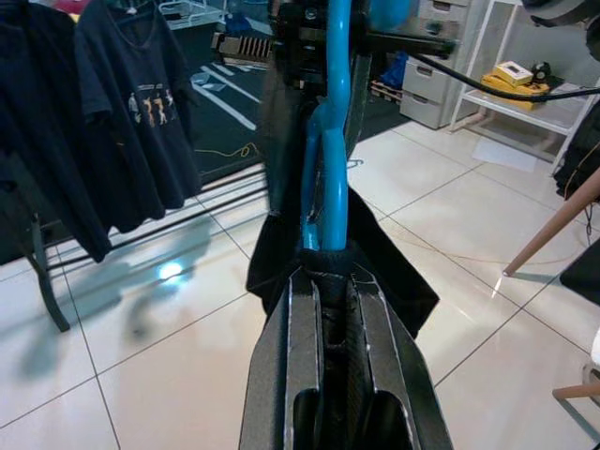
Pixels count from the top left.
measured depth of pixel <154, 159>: 1.058 meters.
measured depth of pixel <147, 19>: 0.992 meters.
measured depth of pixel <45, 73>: 0.836 meters.
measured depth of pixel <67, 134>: 0.893 meters.
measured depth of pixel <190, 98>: 1.167 meters.
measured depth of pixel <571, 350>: 1.065 meters.
